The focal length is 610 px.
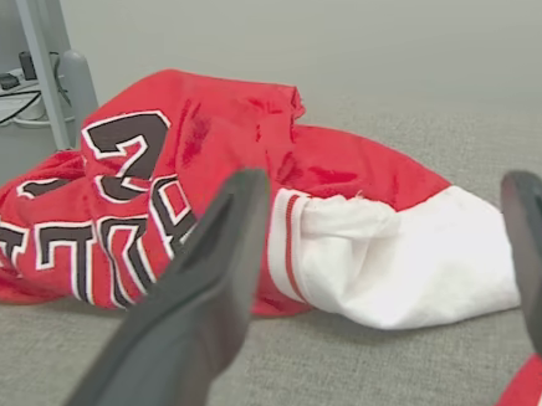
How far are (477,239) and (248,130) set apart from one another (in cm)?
13.3

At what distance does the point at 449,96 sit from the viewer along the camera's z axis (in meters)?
0.74

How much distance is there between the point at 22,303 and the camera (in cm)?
31.1

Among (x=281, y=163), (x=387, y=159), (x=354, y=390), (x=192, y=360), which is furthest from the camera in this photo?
(x=387, y=159)

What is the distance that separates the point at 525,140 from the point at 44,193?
0.28 metres

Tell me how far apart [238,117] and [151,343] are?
0.31 meters

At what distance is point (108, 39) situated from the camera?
0.94 meters

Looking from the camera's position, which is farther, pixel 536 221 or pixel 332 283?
pixel 332 283

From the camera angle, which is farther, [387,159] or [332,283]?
[387,159]

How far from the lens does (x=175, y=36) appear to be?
2.889ft

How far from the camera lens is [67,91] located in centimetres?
102.8

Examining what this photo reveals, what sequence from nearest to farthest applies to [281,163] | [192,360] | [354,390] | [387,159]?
[192,360] → [354,390] → [281,163] → [387,159]

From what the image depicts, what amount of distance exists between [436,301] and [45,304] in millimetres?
179

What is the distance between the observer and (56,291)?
0.29 metres

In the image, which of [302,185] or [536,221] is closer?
[536,221]

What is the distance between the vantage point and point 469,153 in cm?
37.2

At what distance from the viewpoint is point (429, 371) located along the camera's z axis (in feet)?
0.77

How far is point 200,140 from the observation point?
1.052ft

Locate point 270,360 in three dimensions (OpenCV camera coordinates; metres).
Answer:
(0.001, 0.063, 0.255)

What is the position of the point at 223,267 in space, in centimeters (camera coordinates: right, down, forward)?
(-0.6, 0.8, 8.4)

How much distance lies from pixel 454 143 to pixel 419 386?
0.20m

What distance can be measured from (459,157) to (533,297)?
0.30 metres

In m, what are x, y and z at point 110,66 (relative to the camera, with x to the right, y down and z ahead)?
(-0.236, -0.207, 0.966)
